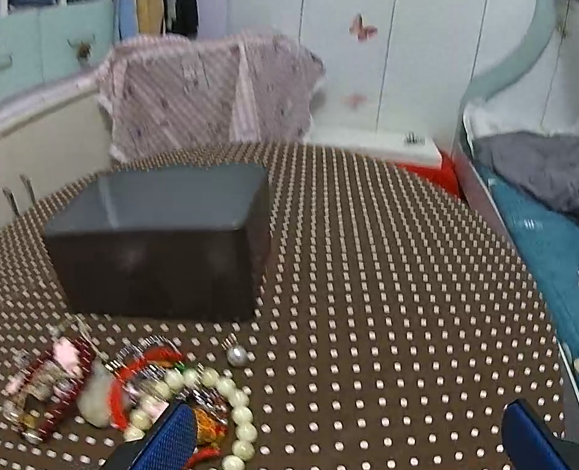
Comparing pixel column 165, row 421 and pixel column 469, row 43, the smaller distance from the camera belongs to pixel column 165, row 421.
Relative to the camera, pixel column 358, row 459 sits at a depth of 150 millimeters.
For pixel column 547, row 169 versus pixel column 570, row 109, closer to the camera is pixel column 547, row 169.
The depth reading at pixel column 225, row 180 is 252 millimeters.
